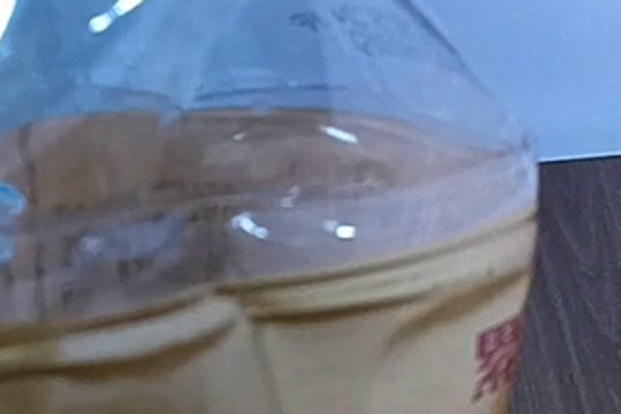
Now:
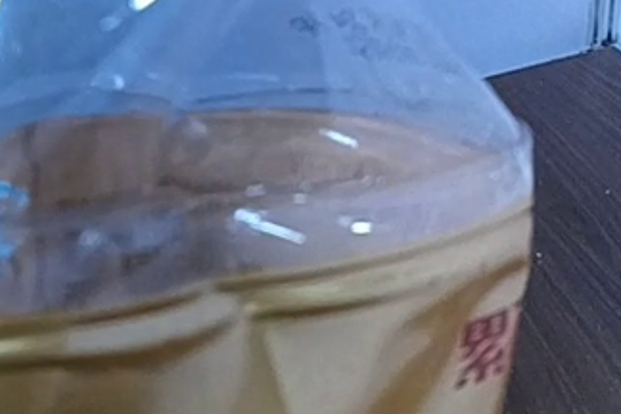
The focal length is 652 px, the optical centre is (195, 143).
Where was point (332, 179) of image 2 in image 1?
moved
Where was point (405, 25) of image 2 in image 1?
moved
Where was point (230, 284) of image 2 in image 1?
moved
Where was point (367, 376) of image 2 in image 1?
moved
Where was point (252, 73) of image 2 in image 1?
moved
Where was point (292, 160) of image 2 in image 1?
moved
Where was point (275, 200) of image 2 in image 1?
moved
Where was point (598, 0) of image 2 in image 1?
out of view
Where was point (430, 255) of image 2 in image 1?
moved
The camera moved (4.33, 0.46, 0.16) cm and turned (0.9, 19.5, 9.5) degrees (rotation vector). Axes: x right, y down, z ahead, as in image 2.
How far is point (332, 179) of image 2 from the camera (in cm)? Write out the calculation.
Match in image 1: it moved, so can't triangulate
Depth ≈ 5.6 cm
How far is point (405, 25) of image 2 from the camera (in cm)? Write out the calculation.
Match in image 1: it moved, so can't triangulate
Depth ≈ 6.4 cm
